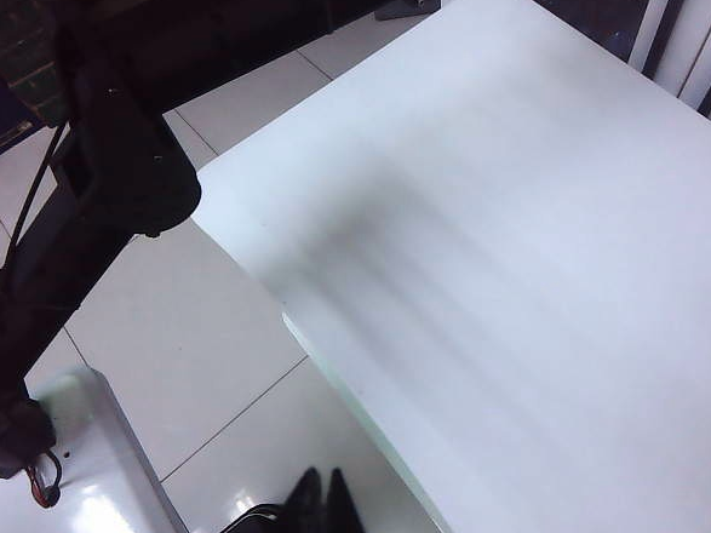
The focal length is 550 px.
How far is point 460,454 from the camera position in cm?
44.9

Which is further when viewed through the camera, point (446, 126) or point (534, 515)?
point (446, 126)

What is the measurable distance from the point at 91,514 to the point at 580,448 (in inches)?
16.44

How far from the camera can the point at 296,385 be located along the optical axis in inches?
51.75

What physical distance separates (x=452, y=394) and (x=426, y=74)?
1.204 ft

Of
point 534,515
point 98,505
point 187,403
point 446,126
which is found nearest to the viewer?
point 534,515

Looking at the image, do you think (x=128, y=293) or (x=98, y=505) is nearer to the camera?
(x=98, y=505)

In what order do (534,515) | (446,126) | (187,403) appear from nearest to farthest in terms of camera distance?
(534,515), (446,126), (187,403)

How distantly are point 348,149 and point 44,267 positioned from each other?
32.5 centimetres

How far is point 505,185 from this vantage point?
0.551 m

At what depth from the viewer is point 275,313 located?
1.406 m

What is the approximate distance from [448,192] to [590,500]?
30.3 cm

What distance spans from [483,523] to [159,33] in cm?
41.0

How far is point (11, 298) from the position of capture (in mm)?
401

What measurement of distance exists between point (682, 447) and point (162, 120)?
1.459ft

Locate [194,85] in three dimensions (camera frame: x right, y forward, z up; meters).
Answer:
(-0.099, 0.341, 0.111)

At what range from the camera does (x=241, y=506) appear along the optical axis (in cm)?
122.0

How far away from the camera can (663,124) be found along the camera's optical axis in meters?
0.551

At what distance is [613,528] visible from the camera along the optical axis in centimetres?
40.9

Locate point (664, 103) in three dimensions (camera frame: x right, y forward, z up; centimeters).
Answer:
(31.9, 56.1, 16.8)

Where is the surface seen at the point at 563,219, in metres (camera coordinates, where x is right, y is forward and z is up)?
(0.200, 0.525, 0.045)

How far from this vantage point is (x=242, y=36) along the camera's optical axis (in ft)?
1.096

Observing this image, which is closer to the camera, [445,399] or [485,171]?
[445,399]
